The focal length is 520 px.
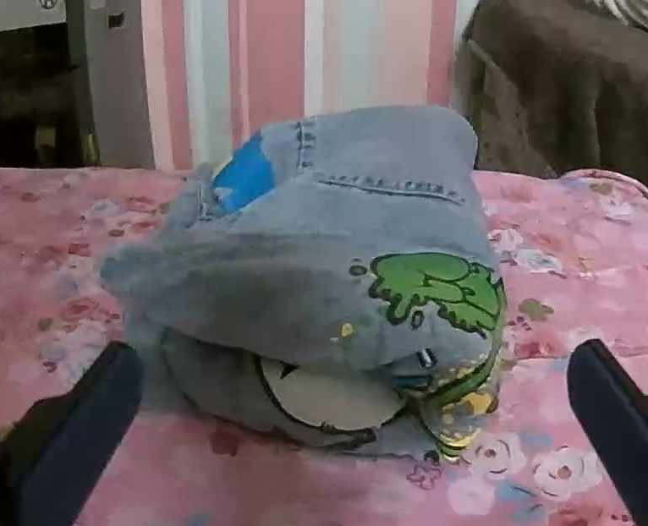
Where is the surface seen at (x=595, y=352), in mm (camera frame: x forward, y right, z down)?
(97, 56, 20)

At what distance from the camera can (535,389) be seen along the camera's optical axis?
0.933ft

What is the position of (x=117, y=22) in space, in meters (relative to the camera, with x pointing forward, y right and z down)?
(0.793, -0.371, -0.409)

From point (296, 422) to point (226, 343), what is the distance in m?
0.053

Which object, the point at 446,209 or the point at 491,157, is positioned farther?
the point at 491,157

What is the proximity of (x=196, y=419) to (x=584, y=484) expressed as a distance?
8.21 inches

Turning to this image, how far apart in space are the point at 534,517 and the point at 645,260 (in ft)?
0.940

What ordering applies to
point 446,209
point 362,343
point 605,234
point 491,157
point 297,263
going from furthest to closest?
point 491,157 → point 605,234 → point 446,209 → point 297,263 → point 362,343

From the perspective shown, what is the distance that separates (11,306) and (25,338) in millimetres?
47

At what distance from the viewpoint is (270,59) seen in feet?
3.120

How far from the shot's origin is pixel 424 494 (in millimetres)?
234

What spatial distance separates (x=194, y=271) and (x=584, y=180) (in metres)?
0.470

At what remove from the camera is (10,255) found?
0.419 meters

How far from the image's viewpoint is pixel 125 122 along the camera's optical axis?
0.898 meters

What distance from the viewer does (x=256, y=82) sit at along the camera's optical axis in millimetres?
978

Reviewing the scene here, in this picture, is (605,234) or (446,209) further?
(605,234)

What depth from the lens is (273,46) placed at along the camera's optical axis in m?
0.937

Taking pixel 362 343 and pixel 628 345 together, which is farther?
pixel 628 345

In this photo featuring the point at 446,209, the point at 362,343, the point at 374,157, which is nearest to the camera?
the point at 362,343

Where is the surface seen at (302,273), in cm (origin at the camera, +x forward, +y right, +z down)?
(24.5, -1.0, 0.5)

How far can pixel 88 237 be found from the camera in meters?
0.450

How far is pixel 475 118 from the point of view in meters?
0.953

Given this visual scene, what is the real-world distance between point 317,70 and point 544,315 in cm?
75.7
